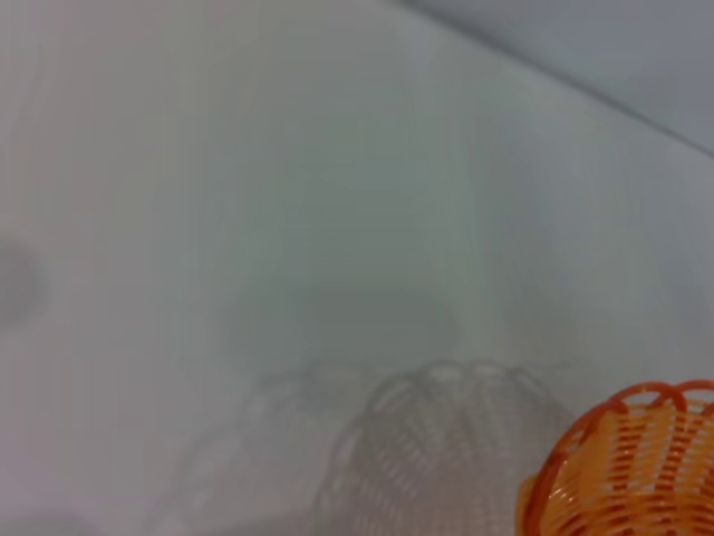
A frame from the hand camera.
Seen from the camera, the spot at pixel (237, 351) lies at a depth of twenty-three centimetres.
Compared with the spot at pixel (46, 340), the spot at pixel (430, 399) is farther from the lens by nine centimetres.
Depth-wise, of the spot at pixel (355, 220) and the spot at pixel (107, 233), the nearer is the spot at pixel (107, 233).
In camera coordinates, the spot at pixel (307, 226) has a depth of twenty-seven centimetres.
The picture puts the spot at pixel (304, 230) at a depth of twenty-seven centimetres.
